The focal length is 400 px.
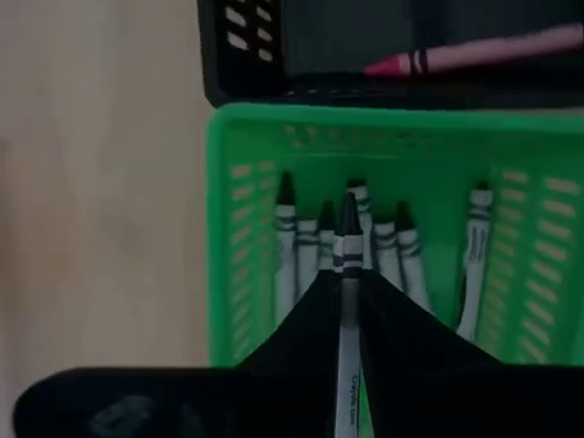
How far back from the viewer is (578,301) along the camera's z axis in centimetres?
10.8

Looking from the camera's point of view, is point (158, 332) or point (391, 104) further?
point (158, 332)

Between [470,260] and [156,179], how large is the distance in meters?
0.14

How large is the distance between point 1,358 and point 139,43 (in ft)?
0.55

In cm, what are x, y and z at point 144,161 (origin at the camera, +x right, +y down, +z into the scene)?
(-6.3, -2.5, 17.1)

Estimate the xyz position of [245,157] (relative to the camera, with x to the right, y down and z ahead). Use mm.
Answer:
(-15, -19, 125)

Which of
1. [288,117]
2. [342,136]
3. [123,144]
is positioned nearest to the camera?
[288,117]

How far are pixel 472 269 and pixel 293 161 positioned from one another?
0.08m

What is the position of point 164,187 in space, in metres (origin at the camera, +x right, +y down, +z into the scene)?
(-0.055, -0.013, 0.173)

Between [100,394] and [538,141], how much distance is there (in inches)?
4.79

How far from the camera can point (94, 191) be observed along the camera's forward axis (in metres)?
0.18

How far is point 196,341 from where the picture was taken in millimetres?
187

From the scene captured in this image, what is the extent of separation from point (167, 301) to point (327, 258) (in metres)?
0.08

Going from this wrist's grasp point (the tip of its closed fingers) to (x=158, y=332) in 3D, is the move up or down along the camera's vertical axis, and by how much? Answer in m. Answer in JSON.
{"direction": "down", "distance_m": 0.034}

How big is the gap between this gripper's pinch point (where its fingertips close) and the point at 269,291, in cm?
5.3

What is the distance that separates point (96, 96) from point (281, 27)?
8.2 centimetres

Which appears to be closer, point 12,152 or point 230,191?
point 230,191

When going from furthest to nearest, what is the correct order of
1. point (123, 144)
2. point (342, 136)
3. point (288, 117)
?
point (123, 144) > point (342, 136) > point (288, 117)

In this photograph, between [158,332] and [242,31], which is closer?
[242,31]

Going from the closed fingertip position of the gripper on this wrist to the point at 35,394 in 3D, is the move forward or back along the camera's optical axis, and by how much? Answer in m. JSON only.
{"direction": "back", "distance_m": 0.073}

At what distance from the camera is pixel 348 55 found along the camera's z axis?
0.15 metres

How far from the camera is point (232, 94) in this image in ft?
0.37

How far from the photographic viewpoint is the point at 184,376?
0.114 ft

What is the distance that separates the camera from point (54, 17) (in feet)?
0.54

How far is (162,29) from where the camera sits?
0.523 ft

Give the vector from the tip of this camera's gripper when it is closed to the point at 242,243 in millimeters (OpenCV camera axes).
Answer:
(-31, -12, 19)

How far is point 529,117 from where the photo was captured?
9.9 centimetres
